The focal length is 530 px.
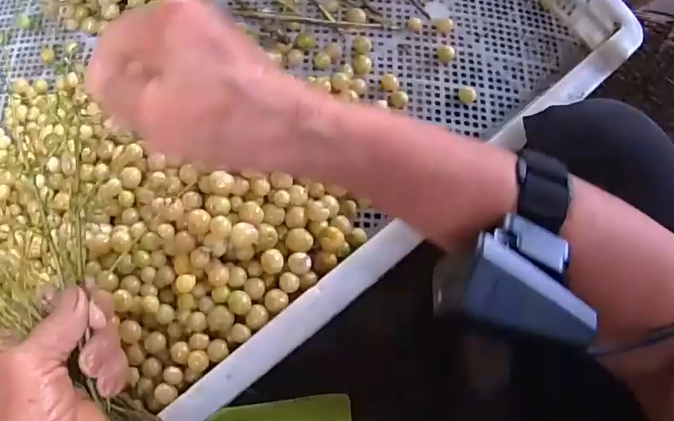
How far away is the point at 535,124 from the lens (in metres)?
0.374

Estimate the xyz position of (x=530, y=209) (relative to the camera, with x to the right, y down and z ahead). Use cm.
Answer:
(8.1, -0.3, 21.0)

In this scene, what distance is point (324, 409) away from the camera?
25.87 inches

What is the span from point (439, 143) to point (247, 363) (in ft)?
0.681

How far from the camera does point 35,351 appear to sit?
228 mm

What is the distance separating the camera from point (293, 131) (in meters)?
0.208

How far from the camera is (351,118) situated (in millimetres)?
212

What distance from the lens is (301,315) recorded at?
34.7cm

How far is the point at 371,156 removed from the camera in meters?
0.208

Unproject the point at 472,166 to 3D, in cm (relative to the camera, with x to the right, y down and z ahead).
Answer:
(5.6, -2.0, 21.1)

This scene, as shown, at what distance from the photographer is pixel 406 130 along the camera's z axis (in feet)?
0.698

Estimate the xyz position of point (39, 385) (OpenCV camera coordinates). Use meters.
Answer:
(-0.148, 0.084, 0.219)

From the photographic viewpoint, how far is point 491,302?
0.602 feet
